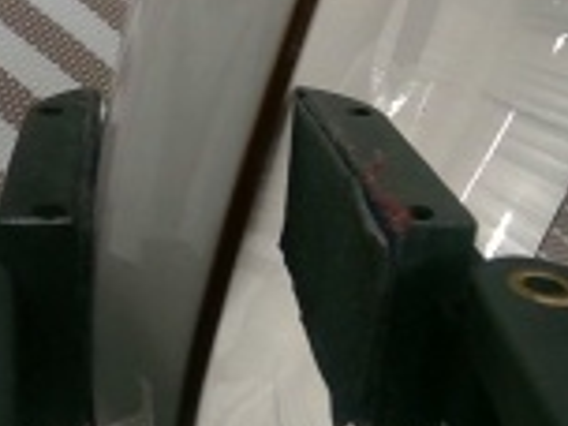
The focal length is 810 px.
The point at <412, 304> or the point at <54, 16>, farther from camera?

the point at <54, 16>

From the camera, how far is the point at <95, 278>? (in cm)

about 8.2 cm

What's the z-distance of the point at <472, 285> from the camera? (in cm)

about 7.9 cm

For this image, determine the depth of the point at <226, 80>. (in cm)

about 6.9 cm

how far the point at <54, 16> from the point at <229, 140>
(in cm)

about 14.7 cm

